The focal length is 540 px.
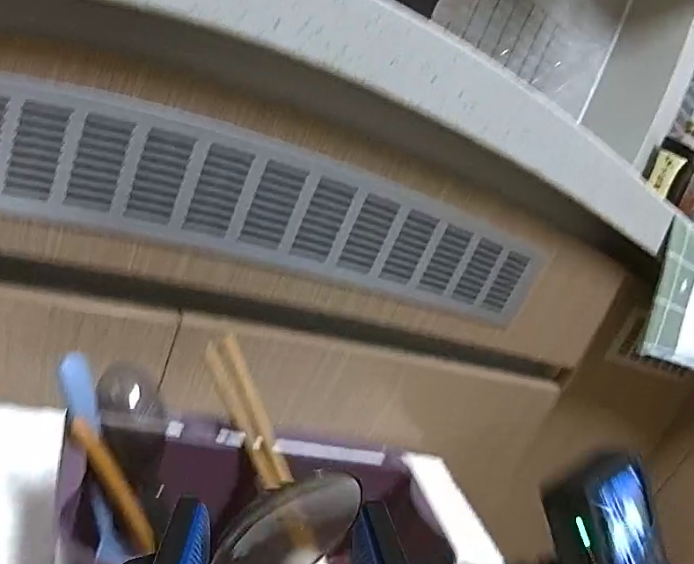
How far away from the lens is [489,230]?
426mm

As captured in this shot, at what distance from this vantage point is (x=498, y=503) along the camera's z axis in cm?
66.0

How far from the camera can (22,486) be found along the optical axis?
0.27 m

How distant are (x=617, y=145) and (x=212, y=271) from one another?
1025 mm

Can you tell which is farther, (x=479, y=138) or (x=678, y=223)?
(x=678, y=223)

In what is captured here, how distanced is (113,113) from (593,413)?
64.0 centimetres

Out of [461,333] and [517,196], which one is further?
[461,333]

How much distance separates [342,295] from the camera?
0.40m

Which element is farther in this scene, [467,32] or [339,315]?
[467,32]

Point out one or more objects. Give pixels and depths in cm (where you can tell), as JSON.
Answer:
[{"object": "metal spoon", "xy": [288, 543]}, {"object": "grey vent", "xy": [145, 189], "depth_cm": 30.2}, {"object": "purple utensil holder", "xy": [373, 487]}, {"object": "blue-tipped utensil", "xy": [92, 427], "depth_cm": 20.6}]

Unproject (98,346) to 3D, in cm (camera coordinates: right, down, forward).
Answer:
(-16.7, 4.0, 33.7)

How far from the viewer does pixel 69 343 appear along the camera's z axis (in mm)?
326

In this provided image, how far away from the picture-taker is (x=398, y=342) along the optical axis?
1.503ft

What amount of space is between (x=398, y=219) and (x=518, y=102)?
0.12 metres

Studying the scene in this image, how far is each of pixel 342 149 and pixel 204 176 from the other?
0.09m

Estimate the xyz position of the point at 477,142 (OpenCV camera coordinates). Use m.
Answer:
(0.089, -0.097, 0.355)

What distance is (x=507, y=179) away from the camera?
0.41m

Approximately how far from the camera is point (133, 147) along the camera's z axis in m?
0.29
